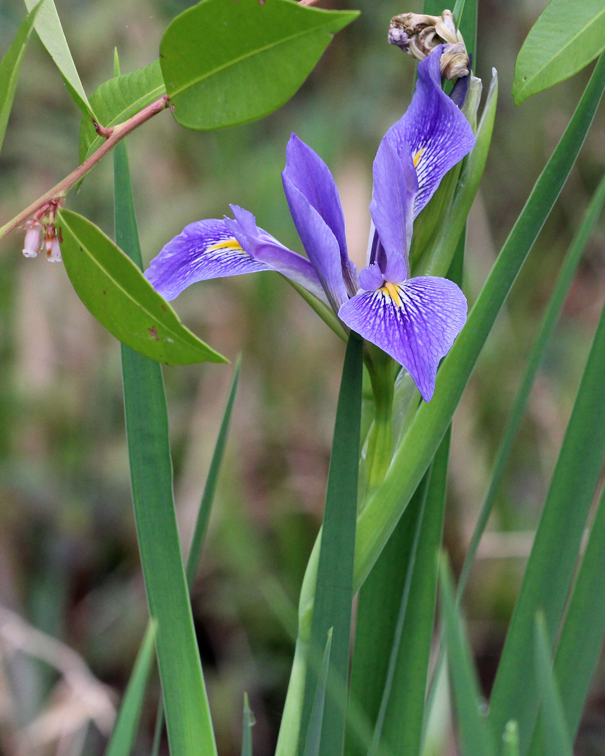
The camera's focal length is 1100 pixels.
Prompt: Which of the two, the oval green leaf @ (125, 297) or the blade of grass @ (203, 515), is further from the camera?
Response: Farther: the blade of grass

Prompt: distance the iris petal @ (432, 130) and the blade of grass @ (203, 515)
In centimetres, please.
Response: approx 13.7 cm

Prompt: What distance separates the iris petal @ (432, 130) from the camera? In centimetres, please.
Response: I'd estimate 31.8 cm.

Prompt: Please estimate how far the iris flower stem @ (381, 417) lies from the purple iris flower @ (324, 239). In centimetres, please.
Response: Somewhere around 5.4 cm.

Prompt: Length of the straight line joining point (163, 572) and the oval green leaf @ (125, 297)? In centimetres, please.
Response: 9.3 cm or so.

